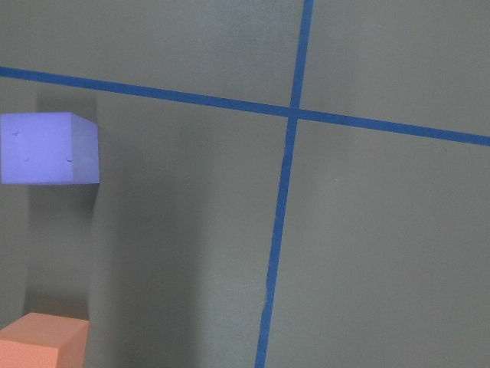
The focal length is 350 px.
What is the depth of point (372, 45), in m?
0.37
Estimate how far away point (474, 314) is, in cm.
36.8
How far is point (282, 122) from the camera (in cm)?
36.8
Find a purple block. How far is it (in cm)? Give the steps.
Position in the image: (50, 149)
Edge pixels: (48, 113), (50, 184)
Span in the image = √((50 − 48)² + (184 − 113)²) = 71 px
Actual span ≈ 6.1 cm
Depth = focal length × actual span / span in the image = 350 × 6.1 / 71 = 30.1 cm
